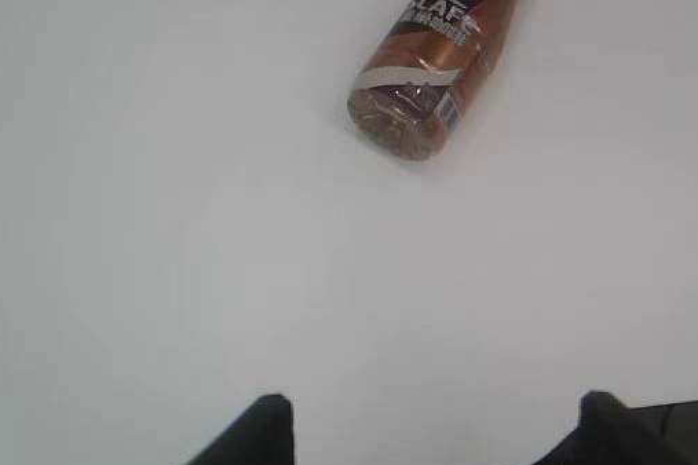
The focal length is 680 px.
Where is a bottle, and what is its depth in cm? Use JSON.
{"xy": [416, 87], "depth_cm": 33.8}
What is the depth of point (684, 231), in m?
0.400
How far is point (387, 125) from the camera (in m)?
0.355
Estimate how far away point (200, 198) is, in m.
0.373
